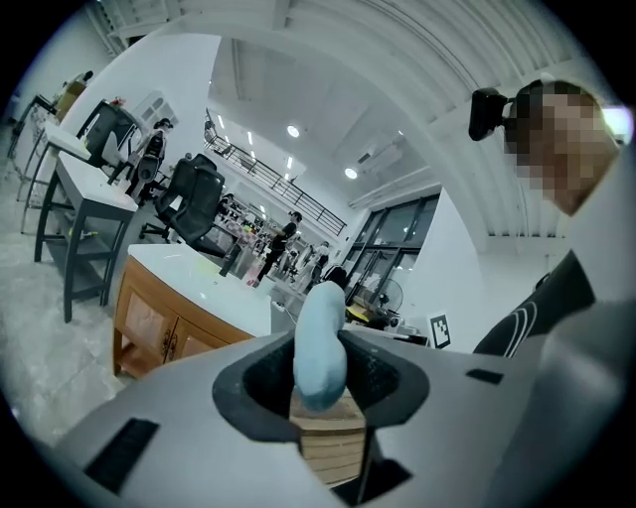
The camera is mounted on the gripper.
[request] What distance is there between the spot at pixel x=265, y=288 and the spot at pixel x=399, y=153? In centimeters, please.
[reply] 579 centimetres
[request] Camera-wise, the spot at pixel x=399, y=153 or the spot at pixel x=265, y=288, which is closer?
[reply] The spot at pixel x=265, y=288
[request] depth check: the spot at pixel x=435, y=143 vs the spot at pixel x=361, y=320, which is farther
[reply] The spot at pixel x=361, y=320
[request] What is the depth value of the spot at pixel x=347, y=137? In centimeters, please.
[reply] 481 centimetres
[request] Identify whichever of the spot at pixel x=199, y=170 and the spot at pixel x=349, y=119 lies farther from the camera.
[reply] The spot at pixel x=349, y=119
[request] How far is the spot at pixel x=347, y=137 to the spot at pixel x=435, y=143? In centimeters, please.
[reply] 503 centimetres
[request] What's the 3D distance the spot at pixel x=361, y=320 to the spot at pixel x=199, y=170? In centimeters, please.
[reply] 301 centimetres
